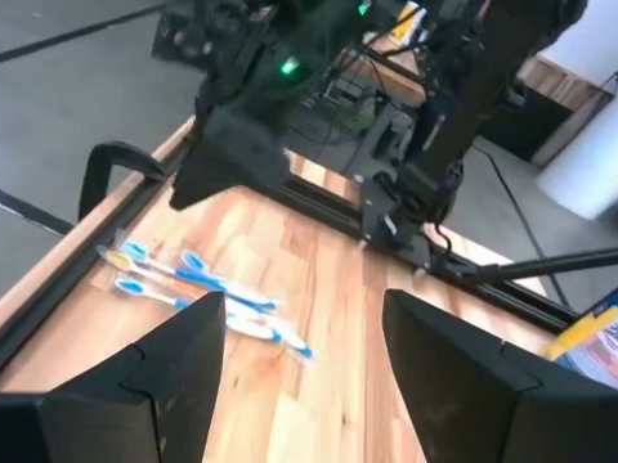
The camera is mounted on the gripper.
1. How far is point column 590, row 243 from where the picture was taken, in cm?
The camera is 393.0 centimetres from point column 590, row 243.
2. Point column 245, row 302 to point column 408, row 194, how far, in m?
The distance is about 0.321 metres.
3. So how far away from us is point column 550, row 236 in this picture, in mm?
Estimated at 3627 millimetres.
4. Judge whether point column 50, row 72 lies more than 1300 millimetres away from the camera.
yes
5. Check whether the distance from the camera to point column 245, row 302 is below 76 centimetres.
yes
